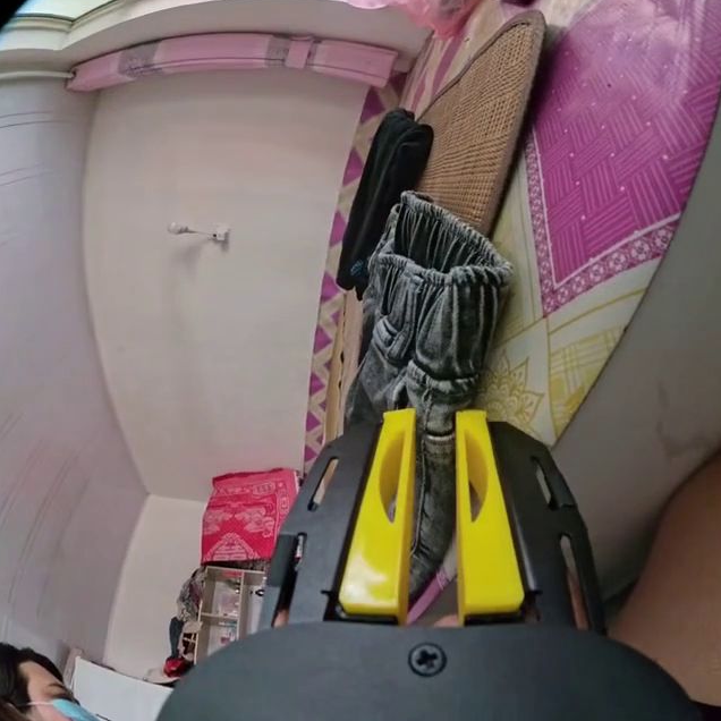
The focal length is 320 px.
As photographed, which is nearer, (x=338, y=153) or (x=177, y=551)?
(x=338, y=153)

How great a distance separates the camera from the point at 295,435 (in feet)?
10.67

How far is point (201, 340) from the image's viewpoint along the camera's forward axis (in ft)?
8.76

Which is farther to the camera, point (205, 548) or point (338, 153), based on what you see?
point (205, 548)

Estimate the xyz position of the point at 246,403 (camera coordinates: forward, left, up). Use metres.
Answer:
(3.030, 1.092, -0.371)

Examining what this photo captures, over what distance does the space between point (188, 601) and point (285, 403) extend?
88.00 inches

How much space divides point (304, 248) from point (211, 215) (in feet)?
2.41

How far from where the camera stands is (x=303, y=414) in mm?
3121

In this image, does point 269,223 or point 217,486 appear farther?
point 217,486

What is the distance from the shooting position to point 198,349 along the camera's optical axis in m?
2.71

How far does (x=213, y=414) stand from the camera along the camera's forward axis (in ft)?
10.07

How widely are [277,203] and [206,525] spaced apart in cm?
303.5

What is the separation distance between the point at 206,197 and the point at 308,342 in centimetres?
138.0

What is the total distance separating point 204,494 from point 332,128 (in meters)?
3.95

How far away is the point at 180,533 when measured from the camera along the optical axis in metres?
3.25

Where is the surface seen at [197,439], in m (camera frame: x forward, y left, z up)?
(3.208, 1.745, -0.752)

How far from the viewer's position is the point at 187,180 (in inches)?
79.84

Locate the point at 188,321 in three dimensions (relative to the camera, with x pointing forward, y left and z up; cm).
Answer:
(256.9, 142.9, 35.2)

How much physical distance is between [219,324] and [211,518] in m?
2.02

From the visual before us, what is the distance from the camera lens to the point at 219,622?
7.912ft

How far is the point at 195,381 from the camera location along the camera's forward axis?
9.389 ft
